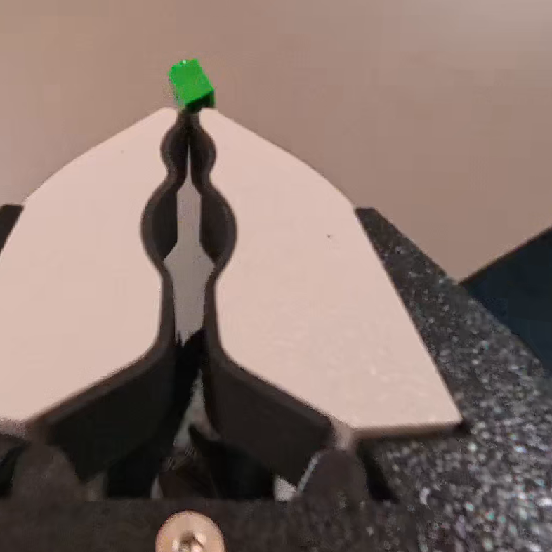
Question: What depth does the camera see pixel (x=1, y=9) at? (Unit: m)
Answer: 0.175

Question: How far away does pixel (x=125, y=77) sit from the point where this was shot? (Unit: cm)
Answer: 17.3

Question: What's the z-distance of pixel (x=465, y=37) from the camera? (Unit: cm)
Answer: 18.5

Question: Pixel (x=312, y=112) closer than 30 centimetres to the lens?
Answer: yes

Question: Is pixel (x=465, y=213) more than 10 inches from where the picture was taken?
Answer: no

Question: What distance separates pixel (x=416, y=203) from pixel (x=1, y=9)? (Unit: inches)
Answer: 6.1

